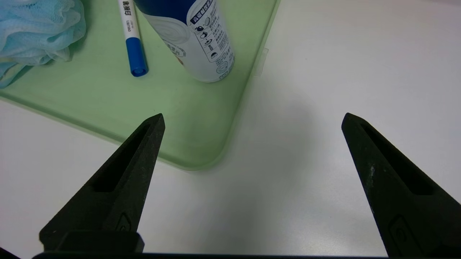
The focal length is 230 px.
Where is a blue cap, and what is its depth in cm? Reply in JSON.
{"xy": [138, 67], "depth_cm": 23.5}
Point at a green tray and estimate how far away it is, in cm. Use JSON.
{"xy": [84, 91], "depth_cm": 25.6}
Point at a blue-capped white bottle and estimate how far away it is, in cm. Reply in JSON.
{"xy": [186, 21], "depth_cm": 13.9}
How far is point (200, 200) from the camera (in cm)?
21.4
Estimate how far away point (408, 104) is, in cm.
20.2
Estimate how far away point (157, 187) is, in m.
0.224
